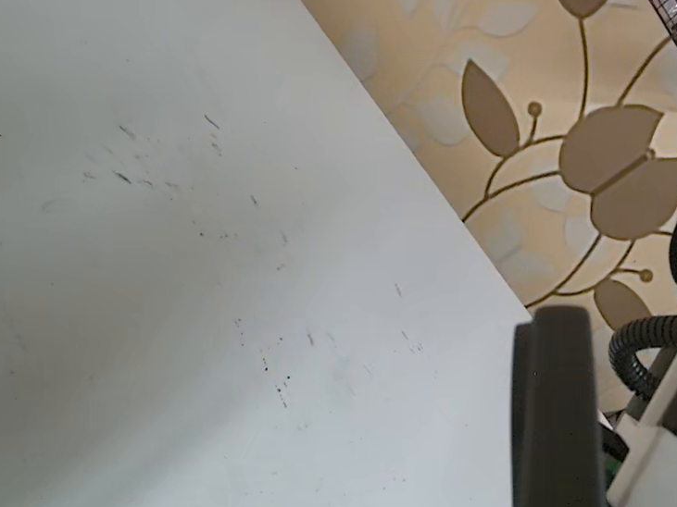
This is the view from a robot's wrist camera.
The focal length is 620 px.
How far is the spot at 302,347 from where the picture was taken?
It's about 486 mm away.
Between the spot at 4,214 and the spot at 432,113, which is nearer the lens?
The spot at 4,214 sits closer.
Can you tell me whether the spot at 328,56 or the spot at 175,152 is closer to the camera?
I'd say the spot at 175,152.
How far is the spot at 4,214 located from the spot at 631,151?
The distance is about 551 mm.
